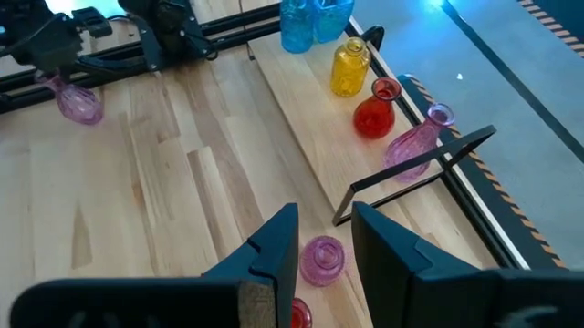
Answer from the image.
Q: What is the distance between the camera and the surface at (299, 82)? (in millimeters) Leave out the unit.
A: 561
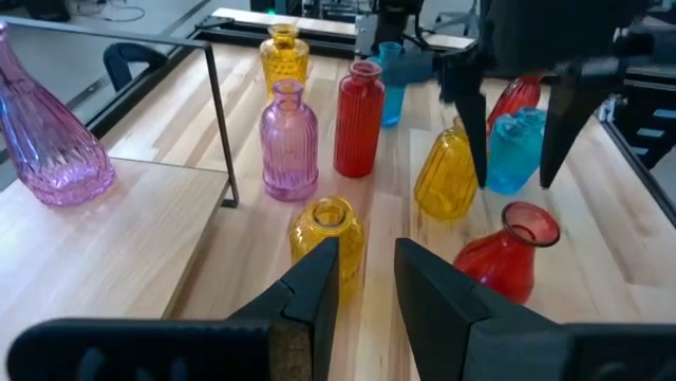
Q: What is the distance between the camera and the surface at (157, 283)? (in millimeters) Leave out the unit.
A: 265
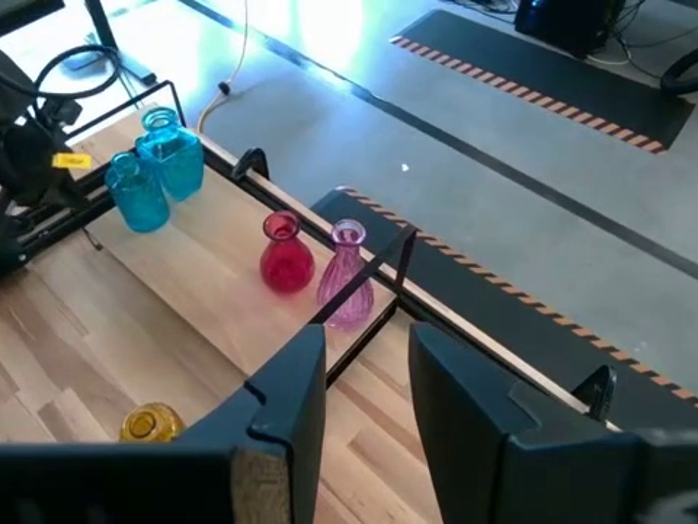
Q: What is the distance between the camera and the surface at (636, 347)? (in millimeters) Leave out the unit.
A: 1580
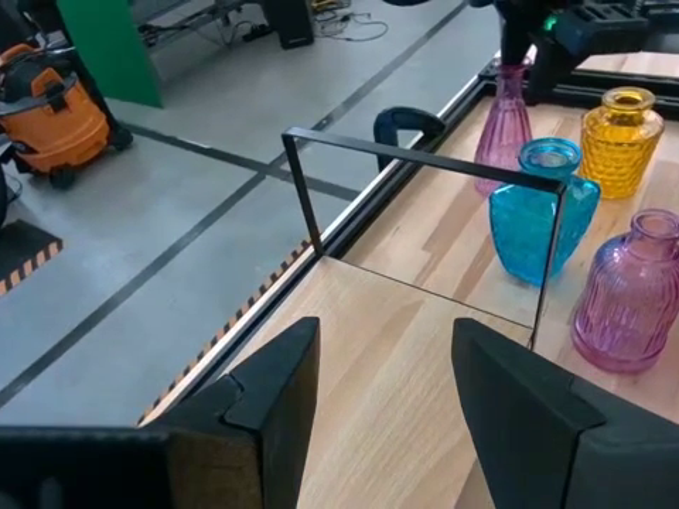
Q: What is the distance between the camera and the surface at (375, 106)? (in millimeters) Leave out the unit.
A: 2521
